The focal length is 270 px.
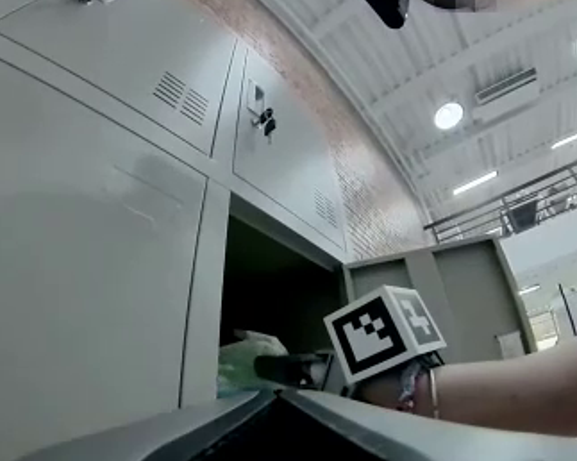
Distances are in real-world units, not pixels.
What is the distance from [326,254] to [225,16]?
2107 millimetres

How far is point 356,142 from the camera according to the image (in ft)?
9.765

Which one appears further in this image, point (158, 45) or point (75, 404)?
point (158, 45)

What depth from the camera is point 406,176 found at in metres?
5.278

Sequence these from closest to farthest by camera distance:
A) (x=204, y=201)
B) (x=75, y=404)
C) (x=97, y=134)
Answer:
(x=75, y=404) < (x=97, y=134) < (x=204, y=201)

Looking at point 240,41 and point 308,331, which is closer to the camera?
point 308,331

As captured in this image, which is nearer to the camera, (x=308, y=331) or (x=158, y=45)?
(x=158, y=45)

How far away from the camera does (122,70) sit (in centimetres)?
23.4

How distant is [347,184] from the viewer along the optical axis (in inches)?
80.87

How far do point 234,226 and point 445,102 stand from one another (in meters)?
5.386

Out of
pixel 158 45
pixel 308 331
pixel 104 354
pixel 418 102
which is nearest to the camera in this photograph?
pixel 104 354

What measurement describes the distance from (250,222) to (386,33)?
4511 millimetres

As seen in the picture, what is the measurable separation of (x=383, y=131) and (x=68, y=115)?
5.091 m

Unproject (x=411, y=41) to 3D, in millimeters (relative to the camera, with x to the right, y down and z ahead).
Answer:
(1846, -2857, 3543)

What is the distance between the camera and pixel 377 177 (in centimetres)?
308.1

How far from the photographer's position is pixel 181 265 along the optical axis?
0.201 meters

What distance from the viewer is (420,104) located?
4359 mm

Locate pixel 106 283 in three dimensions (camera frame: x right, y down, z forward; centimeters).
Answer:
(-11.6, 3.1, 14.8)

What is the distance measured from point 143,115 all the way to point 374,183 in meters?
2.811

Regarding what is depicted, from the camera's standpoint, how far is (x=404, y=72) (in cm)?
396.6

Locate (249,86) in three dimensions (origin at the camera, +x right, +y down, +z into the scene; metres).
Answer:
(-0.066, -0.256, 0.454)

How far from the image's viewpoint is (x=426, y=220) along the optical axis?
493.9cm

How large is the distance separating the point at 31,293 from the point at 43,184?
0.240ft
